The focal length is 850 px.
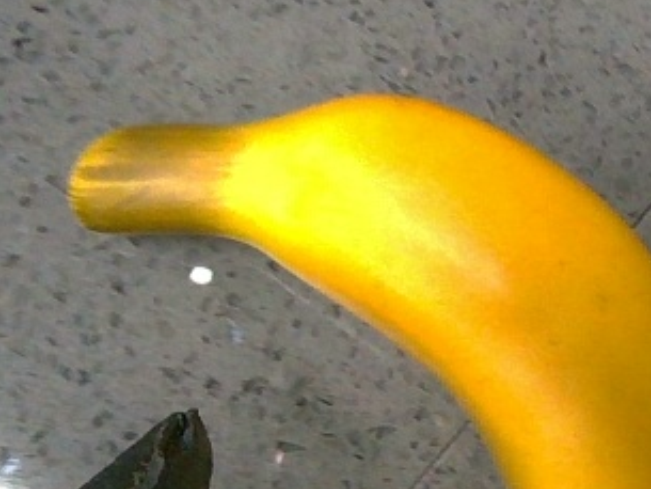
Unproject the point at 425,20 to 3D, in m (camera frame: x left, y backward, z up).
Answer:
(-0.019, -0.157, 0.042)

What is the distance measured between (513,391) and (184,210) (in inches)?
2.25

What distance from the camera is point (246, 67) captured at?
0.154 meters

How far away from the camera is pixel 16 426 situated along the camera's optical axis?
0.468 ft

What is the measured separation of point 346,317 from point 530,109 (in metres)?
0.051

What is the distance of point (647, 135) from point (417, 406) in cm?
6.6

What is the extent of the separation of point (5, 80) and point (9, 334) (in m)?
0.044

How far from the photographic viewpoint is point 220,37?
156 millimetres

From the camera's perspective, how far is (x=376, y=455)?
141 millimetres

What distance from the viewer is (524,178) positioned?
0.118m

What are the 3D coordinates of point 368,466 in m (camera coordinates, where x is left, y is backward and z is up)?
(-0.007, -0.141, -0.037)

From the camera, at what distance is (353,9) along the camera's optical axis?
0.157 meters

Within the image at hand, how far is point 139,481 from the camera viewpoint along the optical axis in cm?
8.9

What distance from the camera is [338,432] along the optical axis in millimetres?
142

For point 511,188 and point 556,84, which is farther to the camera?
point 556,84

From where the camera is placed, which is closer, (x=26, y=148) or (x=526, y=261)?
(x=526, y=261)

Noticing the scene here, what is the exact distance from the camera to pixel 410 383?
14.3 cm

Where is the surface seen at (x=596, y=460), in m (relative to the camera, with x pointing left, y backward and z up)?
(-0.035, -0.106, -0.028)

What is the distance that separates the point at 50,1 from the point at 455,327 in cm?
9.5

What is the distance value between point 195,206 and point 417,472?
0.184 ft

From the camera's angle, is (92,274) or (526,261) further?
(92,274)
